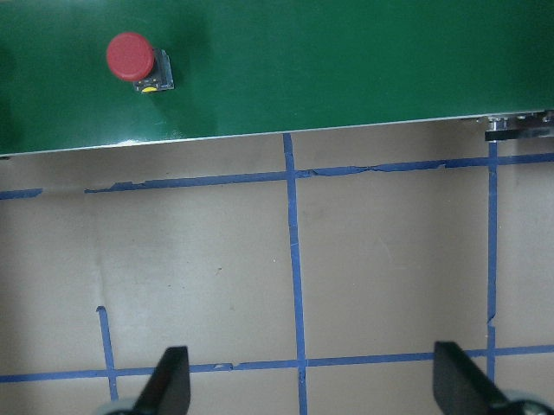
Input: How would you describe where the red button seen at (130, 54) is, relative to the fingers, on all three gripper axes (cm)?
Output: 13.9 left; 16.7 up; 20.0 forward
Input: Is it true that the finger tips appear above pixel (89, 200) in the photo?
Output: no
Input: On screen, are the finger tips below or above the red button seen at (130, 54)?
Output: below
